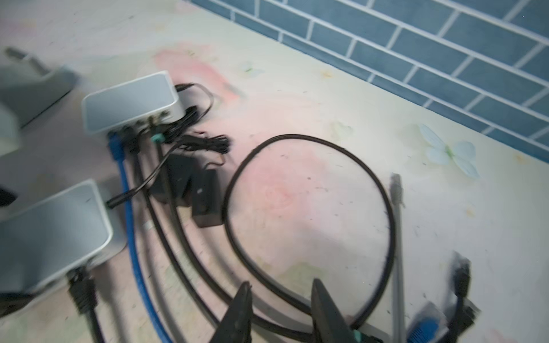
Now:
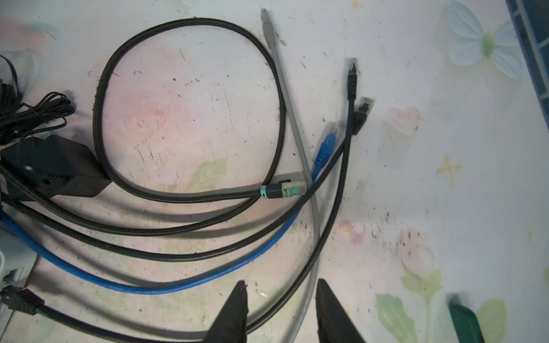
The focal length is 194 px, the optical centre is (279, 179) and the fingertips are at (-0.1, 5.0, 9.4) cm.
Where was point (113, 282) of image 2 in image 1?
[164, 329]
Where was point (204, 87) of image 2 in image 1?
[329, 198]
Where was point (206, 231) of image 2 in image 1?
[279, 339]
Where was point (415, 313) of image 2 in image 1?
out of view
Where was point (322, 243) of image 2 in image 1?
out of view
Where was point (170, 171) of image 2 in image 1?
[272, 250]
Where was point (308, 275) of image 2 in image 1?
out of view
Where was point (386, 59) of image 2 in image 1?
[493, 277]
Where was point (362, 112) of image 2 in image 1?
[467, 315]
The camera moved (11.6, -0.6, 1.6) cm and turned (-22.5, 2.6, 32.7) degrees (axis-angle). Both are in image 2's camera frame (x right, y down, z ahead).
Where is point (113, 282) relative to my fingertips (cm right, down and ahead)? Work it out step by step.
In image 1: (164, 329)
Lens distortion: small
Corrected for the turn = (164, 329) rotated by (22.5, -2.6, -32.7) degrees = (240, 266)
Shift in x = 240 - 113 = 127 px
Pixels from centre = 240 - 279 = -39 px
Depth = (focal length * move right - pixels from centre * move ahead) / shift = (194 * 11.6 - (-39) * 1.6) / 127 = (2250.4 - (-62.4)) / 127 = 2312.8 / 127 = 18.2 cm
Right of the camera ~ -15.8 cm
Down from the camera ~ 9.1 cm
Offset = (right, down, depth) - fingertips = (-15.8, 9.1, 18.2) - (-0.1, 5.0, 9.4) = (-15.7, 4.1, 8.8) cm
Is that point where the fingertips would close? no
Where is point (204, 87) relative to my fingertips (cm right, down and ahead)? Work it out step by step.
In image 1: (329, 198)
Lens distortion: small
Corrected for the turn = (329, 198) rotated by (22.5, -2.6, -32.7) degrees = (303, 94)
Shift in x = 303 - 204 = 99 px
Pixels from centre = 303 - 279 = 24 px
Depth = (focal length * move right - pixels from centre * move ahead) / shift = (194 * 11.6 - 24 * 1.6) / 99 = (2250.4 - 38.4) / 99 = 2212 / 99 = 22.3 cm
Right of the camera ~ -8.7 cm
Down from the camera ~ -10.0 cm
Offset = (right, down, depth) - fingertips = (-8.7, -10.0, 22.3) - (-0.1, 5.0, 9.4) = (-8.6, -15.0, 12.9) cm
Is that point where the fingertips would close? no
